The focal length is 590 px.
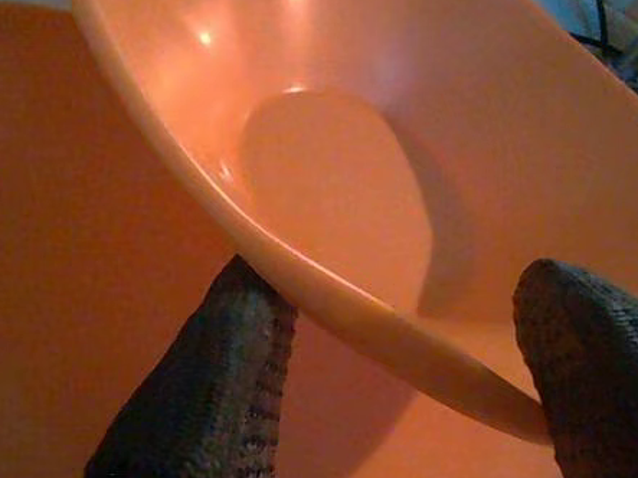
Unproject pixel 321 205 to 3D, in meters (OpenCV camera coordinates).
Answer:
(0.001, -0.009, 0.161)

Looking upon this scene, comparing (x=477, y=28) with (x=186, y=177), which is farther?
(x=477, y=28)

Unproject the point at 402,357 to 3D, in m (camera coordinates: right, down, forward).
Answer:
(0.012, 0.017, 0.082)

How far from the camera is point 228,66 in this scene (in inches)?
6.39

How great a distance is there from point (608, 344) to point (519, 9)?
0.167m

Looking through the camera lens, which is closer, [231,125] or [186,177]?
[186,177]

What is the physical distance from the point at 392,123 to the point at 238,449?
15.5cm

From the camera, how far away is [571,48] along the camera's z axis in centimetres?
19.9

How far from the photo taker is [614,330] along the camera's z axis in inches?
2.75

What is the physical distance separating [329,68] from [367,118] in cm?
2.1

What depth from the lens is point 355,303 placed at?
0.080 m

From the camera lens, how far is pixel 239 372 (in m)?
0.067

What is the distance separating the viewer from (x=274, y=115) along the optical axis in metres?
0.174

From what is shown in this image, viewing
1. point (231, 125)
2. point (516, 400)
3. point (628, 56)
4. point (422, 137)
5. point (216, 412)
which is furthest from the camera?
point (628, 56)

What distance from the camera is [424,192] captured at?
189 mm

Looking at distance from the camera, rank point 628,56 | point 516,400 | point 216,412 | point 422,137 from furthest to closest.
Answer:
1. point 628,56
2. point 422,137
3. point 516,400
4. point 216,412

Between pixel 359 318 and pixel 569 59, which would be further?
pixel 569 59

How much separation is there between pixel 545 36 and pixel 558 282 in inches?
5.83

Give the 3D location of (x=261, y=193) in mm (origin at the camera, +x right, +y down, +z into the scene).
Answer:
(-15, -11, 150)

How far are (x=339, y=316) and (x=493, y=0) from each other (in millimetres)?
167

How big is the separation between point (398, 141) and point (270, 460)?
14.0 centimetres

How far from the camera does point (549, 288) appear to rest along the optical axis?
0.280 ft

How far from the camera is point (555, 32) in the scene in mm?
201
